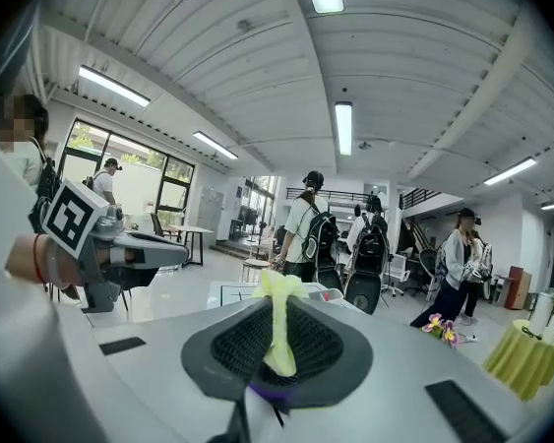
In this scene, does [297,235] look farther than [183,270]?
No

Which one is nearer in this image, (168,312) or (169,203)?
(168,312)

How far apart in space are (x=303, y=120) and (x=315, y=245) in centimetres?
217.4

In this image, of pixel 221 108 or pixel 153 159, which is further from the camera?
pixel 153 159

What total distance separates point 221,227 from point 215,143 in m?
2.831

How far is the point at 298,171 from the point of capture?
4.183 metres

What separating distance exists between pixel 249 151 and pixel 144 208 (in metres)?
2.964

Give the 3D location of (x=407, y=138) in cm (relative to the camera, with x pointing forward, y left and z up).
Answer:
(183.3, -221.3, 143.0)

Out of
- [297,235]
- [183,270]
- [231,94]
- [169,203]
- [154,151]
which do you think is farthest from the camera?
[169,203]

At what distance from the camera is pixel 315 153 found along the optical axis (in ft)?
10.464

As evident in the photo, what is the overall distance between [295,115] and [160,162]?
3655 mm

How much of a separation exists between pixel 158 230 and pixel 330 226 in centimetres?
267.7

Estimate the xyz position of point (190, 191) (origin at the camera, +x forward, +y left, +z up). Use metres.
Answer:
(4.166, 2.650, 0.922)

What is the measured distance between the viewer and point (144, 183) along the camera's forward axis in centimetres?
303.6

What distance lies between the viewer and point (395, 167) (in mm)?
2868

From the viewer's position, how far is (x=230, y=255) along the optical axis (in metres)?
4.084

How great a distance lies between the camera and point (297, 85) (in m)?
1.506

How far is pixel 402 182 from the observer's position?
116.97 inches

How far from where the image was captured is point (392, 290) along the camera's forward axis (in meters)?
2.575

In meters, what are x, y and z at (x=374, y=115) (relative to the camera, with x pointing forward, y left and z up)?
(1.675, -1.416, 1.562)

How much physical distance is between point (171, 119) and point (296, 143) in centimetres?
270.6

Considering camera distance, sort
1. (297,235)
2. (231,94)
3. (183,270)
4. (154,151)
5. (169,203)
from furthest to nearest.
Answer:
(169,203) > (154,151) > (183,270) > (231,94) > (297,235)

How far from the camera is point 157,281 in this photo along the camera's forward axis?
1.866 metres
